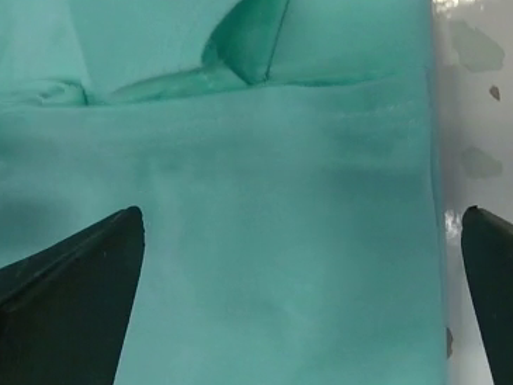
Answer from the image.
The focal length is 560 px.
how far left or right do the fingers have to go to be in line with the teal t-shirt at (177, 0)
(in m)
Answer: 0.050 meters to the left
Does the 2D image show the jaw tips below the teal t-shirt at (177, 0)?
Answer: yes
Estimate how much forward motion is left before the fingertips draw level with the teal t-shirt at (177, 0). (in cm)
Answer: 10.5 centimeters
